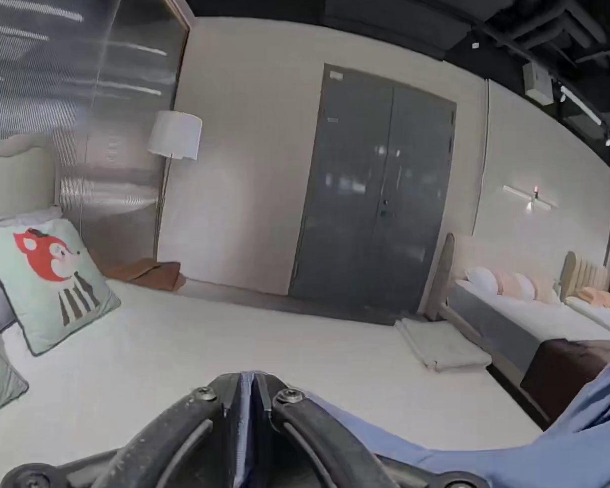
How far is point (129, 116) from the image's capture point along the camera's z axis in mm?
1636

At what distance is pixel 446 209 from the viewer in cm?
277.7

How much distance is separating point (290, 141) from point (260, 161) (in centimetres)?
33.5

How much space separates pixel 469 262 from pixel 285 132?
2.192 m

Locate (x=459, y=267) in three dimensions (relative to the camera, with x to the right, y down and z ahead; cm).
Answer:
(156.8, 21.1, 262.1)

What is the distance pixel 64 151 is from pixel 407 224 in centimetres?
284.0

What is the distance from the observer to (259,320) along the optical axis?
1036 millimetres

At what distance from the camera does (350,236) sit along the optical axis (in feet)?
8.978

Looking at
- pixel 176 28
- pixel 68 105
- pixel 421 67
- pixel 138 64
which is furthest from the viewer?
pixel 421 67

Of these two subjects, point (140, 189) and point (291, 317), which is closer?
point (291, 317)

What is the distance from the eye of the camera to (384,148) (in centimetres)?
262.0

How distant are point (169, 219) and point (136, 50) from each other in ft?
5.170

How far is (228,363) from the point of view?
2.360ft

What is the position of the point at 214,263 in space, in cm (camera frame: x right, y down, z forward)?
(-87.0, 18.9, 264.1)

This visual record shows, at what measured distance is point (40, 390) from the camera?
374 millimetres

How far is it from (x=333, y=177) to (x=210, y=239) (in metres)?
1.309

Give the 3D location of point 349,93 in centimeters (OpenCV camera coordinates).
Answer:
(47.7, -143.8, 249.7)

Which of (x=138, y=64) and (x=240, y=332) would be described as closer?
(x=240, y=332)

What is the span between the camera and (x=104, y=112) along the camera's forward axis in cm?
132.7

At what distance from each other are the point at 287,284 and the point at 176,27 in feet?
9.013

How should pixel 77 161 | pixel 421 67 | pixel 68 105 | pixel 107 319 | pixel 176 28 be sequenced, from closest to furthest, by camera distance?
pixel 107 319 < pixel 68 105 < pixel 77 161 < pixel 176 28 < pixel 421 67

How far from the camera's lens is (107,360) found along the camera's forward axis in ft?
1.873

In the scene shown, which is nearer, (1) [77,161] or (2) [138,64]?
(1) [77,161]
